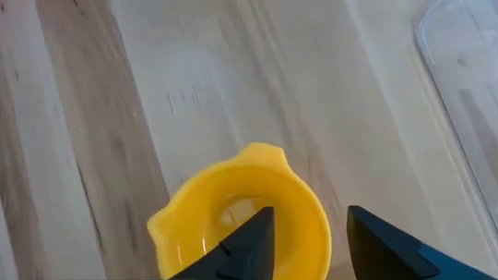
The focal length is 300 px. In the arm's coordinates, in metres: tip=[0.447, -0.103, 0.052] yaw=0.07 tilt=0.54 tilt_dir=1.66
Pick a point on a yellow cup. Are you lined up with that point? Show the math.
Yellow cup: at (248, 183)
Spot straight below the gripper: (311, 218)
Gap right in the picture ≈ -0.030 m
Gap up in the picture ≈ 0.018 m
Picture right, in the arm's axes = (cos(yaw), sin(yaw)) = (cos(0.07), sin(0.07)) = (0.998, 0.070)
Picture up, in the arm's axes = (-sin(yaw), cos(yaw)) = (-0.070, 0.998)
Move = gap right * picture right + gap up * picture up = -0.030 * (0.998, 0.070) + 0.018 * (-0.070, 0.998) = (-0.031, 0.016) m
Target = tip + move = (0.447, -0.103) + (-0.031, 0.016) = (0.416, -0.087) m
Distance to move = sqrt((-0.031)^2 + 0.016^2) = 0.035 m
Lined up (within 0.02 m)? 0.035 >= 0.02, so no
